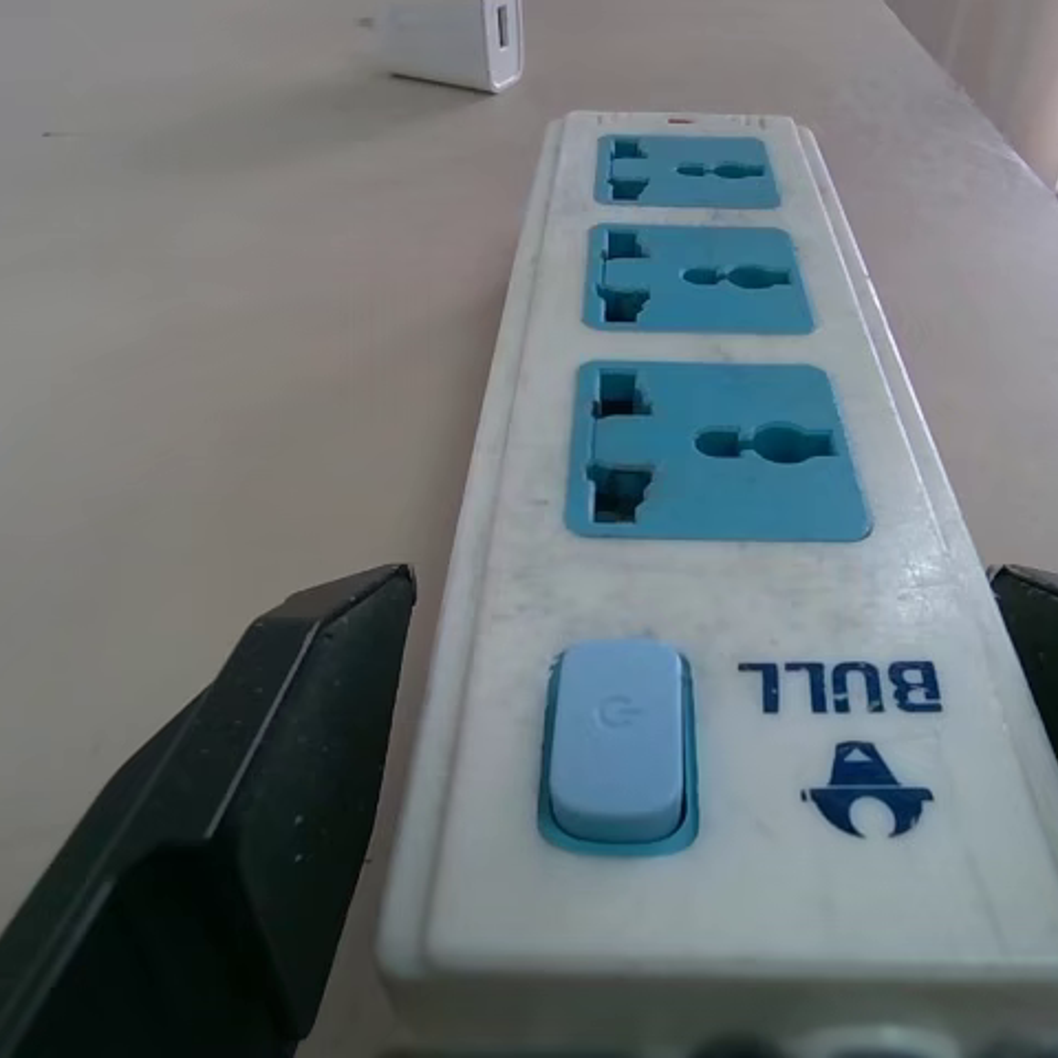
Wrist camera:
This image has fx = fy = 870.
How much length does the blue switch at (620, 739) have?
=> roughly 1.9 cm
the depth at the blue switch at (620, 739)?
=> roughly 7.1 cm
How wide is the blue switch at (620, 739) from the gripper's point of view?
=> roughly 1.2 cm
